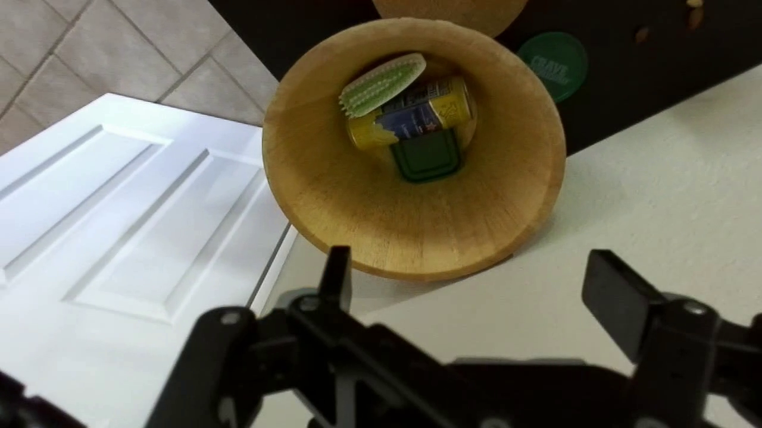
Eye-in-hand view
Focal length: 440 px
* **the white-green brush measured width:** 0.037 m
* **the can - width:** 0.053 m
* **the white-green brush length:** 0.106 m
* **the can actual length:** 0.147 m
